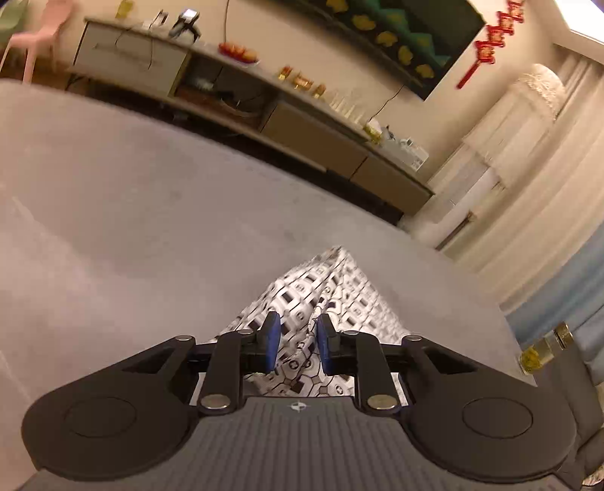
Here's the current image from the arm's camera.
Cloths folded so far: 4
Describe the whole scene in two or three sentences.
A black gripper with two blue-tipped fingers reaches over a grey surface towards a crumpled white cloth with a black pattern. Behind it, a long low cabinet holding various small items stands against a pale wall beneath a screen. Red decorations hang beside the screen, and pale and blue curtains are on the right.
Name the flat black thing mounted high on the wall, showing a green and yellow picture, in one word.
Television
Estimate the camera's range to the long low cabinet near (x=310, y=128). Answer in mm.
~1304 millimeters
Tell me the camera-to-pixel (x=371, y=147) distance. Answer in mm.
~1434 millimeters
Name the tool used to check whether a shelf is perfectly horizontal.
A spirit level
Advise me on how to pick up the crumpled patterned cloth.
Pinch a raised fold near its middle between the fingers and lift it slowly straight up.
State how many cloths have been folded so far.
4 cloths
